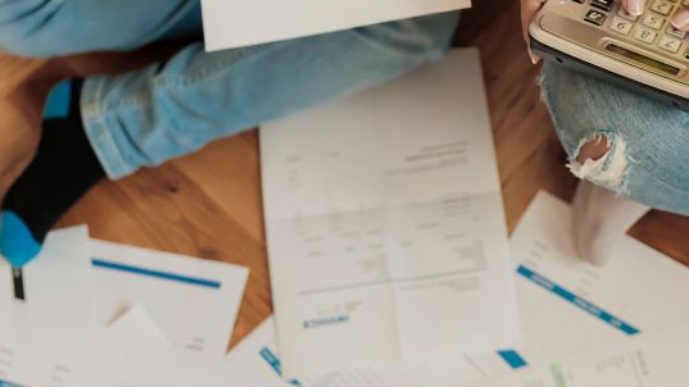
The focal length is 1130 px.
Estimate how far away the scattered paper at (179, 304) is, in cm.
102.1
